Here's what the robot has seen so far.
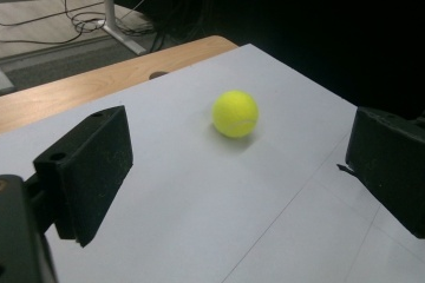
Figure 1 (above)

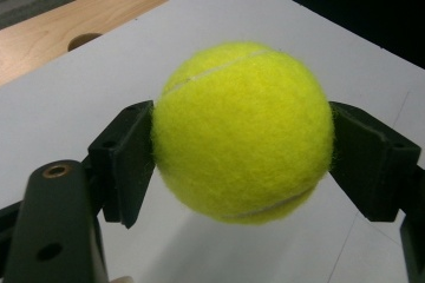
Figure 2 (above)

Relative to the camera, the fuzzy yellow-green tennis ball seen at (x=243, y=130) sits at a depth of 0.082 metres.
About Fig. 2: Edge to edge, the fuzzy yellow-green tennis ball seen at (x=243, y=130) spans 0.068 metres.
